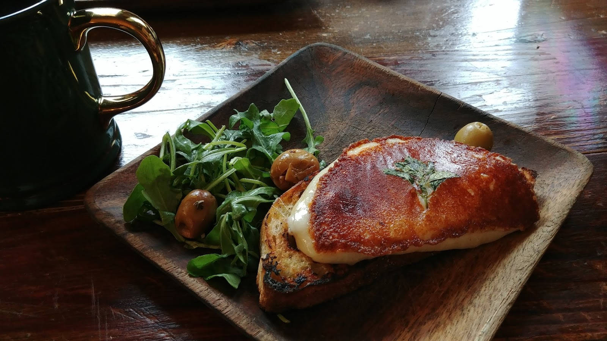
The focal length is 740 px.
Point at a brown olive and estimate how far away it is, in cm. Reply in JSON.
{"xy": [293, 167], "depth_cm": 36.1}
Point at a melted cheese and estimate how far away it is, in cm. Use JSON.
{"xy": [351, 258], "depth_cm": 32.3}
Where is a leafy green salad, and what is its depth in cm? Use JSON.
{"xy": [221, 184], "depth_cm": 36.9}
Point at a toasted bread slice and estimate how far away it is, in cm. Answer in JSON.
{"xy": [386, 218], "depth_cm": 32.7}
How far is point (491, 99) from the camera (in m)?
0.462
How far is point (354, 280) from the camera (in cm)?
32.9
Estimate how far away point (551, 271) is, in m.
0.350
